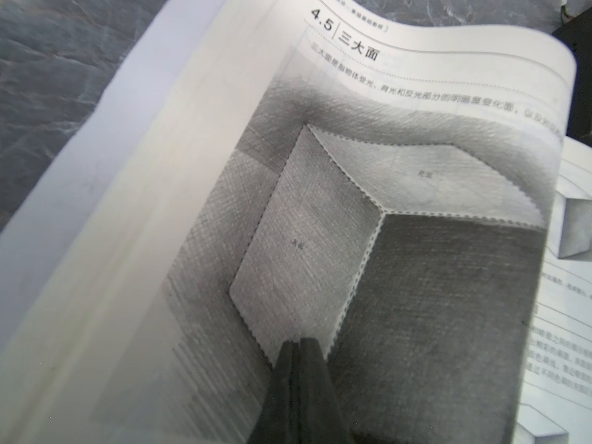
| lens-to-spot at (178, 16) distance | 4.0 inches |
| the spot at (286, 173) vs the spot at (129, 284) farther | The spot at (286, 173) |
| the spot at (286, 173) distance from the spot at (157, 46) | 2.7 inches |
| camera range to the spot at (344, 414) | 3.6 inches |
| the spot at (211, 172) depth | 3.8 inches |
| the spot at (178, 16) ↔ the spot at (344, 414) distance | 6.3 inches |
